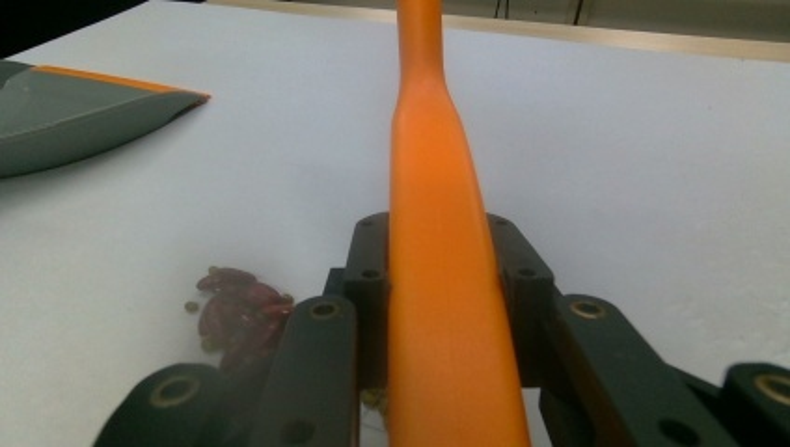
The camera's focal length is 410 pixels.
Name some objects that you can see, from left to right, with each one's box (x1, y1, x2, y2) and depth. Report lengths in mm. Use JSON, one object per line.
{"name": "dark red bean", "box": [196, 276, 220, 291], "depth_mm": 166}
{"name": "dark red bean", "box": [199, 296, 225, 343], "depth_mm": 152}
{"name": "dark red bean", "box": [209, 268, 257, 285], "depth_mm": 168}
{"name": "dark red bean", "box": [220, 345, 246, 372], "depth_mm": 141}
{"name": "dark red bean", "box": [244, 283, 281, 307], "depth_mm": 160}
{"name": "dark red bean", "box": [250, 320, 281, 354], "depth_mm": 144}
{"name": "dark red bean", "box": [263, 304, 293, 317], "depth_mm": 154}

